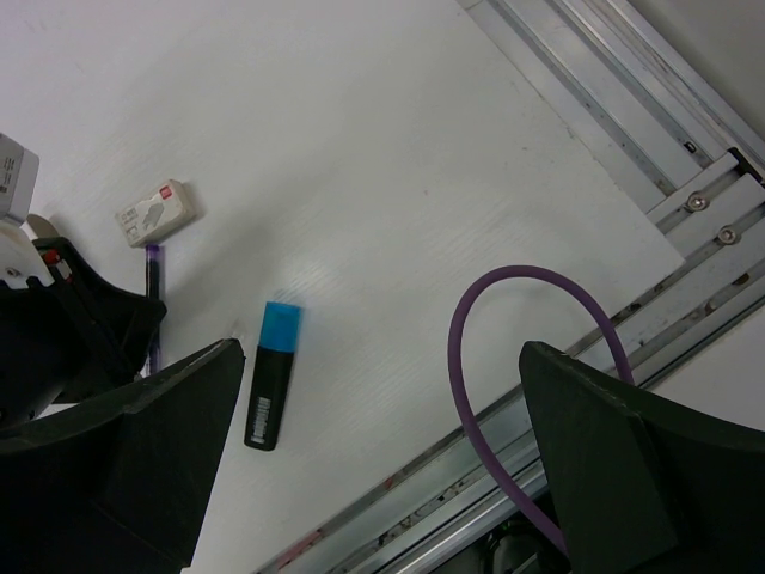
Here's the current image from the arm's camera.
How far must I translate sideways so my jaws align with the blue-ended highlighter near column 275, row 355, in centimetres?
Just about 7.2 centimetres to the left.
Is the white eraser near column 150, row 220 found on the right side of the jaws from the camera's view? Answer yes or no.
no
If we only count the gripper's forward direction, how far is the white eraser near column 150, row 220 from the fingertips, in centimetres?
About 18.3 centimetres along the axis.
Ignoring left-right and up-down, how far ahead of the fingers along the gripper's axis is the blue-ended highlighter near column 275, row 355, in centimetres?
9.5 centimetres in the pointing direction.
